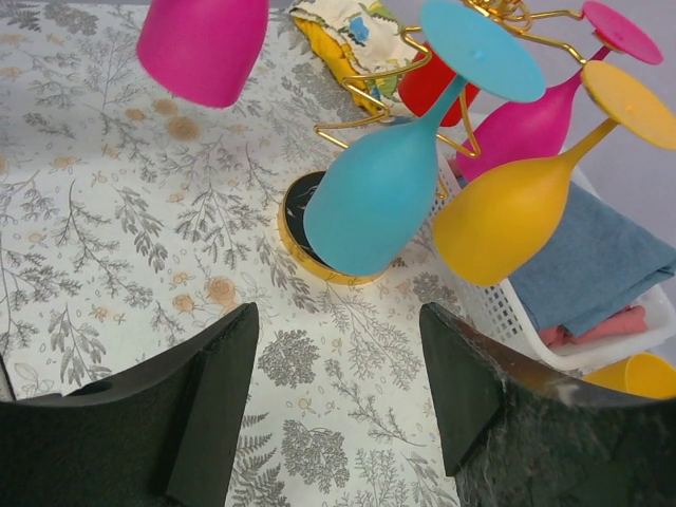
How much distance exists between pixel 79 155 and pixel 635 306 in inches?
26.67

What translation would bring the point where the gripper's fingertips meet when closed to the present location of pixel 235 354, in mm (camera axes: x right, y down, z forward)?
(-30, 9, -32)

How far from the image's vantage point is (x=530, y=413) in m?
0.064

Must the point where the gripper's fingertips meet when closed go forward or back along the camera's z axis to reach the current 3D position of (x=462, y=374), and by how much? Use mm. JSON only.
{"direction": "back", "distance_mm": 49}

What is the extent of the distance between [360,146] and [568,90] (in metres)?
0.215

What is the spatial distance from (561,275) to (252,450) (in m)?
0.393

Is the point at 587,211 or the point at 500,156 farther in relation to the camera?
the point at 587,211

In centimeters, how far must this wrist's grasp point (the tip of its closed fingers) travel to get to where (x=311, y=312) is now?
29.6

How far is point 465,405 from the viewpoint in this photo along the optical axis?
3.84 inches

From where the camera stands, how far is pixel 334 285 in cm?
46.9

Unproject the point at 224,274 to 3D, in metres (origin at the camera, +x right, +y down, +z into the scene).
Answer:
(-0.121, 0.016, 0.427)

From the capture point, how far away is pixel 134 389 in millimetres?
73

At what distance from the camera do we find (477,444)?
88 millimetres

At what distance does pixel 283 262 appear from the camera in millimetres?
460

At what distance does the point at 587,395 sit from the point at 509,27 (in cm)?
28.9

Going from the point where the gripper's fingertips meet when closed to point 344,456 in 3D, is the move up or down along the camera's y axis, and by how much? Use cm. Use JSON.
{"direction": "down", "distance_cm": 16.4}

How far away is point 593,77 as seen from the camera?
24.7 cm

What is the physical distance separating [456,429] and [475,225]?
9.41 inches

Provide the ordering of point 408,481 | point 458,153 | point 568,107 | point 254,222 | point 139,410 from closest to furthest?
point 139,410, point 568,107, point 408,481, point 458,153, point 254,222

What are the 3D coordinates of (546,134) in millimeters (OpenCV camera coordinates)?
(183, -111, 367)

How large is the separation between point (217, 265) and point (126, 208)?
11.0 centimetres

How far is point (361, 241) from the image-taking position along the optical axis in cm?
28.0

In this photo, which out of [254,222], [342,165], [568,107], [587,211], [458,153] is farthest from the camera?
[587,211]

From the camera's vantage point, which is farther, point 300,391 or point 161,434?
point 300,391

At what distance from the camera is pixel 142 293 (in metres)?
0.386

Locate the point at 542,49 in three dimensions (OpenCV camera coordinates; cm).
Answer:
(30.5, -31.8, 62.2)

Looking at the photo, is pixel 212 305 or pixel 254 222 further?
pixel 254 222
